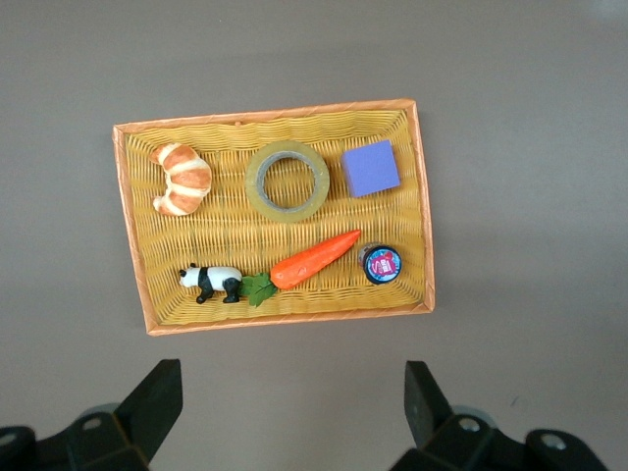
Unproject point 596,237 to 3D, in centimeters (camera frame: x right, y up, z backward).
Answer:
(42.0, 0.3, -56.7)

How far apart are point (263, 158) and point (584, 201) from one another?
47.5 cm

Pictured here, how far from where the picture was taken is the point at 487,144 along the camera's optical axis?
1.814 ft

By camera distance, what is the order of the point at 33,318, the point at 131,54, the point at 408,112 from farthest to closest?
the point at 33,318 → the point at 131,54 → the point at 408,112

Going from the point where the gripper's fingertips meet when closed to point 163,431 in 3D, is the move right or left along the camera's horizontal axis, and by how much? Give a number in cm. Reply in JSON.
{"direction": "left", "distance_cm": 4.4}

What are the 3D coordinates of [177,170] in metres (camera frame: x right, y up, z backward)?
(-0.185, 0.092, -0.502)

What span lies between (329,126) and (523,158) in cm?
29.2

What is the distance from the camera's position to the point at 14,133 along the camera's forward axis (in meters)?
0.55

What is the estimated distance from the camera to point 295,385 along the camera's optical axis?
1.927 feet

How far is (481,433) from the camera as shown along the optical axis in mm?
101

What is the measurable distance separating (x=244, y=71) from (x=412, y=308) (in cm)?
40.8

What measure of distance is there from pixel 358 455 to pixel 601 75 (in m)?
0.68

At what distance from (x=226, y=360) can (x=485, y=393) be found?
40.6cm

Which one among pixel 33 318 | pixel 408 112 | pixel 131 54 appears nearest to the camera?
pixel 408 112

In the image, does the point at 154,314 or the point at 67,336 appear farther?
the point at 67,336

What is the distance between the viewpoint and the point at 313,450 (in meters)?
0.60

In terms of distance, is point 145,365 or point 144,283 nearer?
point 144,283

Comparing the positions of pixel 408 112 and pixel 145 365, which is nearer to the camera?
pixel 408 112

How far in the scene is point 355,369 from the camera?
0.58 m

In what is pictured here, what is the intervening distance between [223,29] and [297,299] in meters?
0.40

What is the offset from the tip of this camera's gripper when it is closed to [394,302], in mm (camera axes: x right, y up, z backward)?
(118, -25, -364)

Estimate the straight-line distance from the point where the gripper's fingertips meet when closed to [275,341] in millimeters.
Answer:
430

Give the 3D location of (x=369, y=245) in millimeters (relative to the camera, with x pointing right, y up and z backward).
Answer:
(74, -9, -537)

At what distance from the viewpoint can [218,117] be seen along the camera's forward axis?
48.7 cm

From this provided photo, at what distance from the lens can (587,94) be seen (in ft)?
1.79

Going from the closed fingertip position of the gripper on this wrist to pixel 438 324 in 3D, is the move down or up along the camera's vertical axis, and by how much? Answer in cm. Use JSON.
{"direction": "down", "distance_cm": 6.7}

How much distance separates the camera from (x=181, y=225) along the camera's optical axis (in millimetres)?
555
